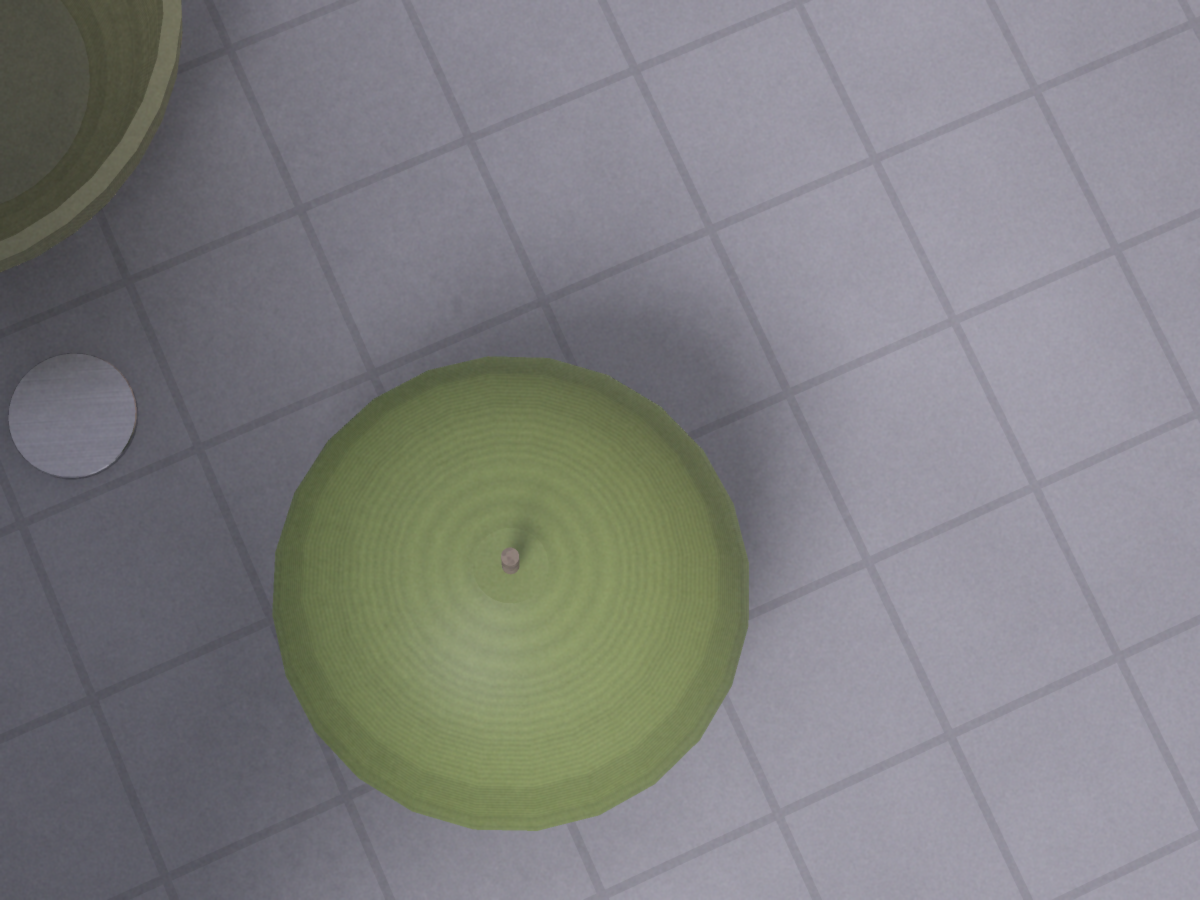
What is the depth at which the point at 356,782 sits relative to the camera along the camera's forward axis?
0.348 m

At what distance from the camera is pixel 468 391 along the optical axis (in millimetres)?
302

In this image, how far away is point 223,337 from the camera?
14.23 inches

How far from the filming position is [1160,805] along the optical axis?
0.353m

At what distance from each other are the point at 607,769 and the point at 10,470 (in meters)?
0.128

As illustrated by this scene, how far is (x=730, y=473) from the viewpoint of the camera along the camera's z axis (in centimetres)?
36.0

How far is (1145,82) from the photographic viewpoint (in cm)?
37.6

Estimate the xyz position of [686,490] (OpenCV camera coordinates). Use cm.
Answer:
(1.3, 0.6, 30.1)

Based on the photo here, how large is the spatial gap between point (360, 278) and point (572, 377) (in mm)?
71

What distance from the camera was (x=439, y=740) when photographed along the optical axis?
29.0 centimetres

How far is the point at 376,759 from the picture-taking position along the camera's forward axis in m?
0.298

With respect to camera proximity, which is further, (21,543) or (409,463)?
(21,543)

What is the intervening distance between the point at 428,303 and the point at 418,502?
0.082 meters

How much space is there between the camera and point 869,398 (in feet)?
1.193

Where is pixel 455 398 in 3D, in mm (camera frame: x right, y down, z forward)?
(-22, -8, 301)

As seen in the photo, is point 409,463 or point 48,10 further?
point 48,10

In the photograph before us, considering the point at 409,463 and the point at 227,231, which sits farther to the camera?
the point at 227,231

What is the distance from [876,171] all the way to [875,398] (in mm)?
43

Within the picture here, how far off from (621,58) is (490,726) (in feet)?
0.467

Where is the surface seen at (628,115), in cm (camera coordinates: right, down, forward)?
(0.5, -6.2, 37.2)

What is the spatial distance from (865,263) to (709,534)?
8.8 centimetres
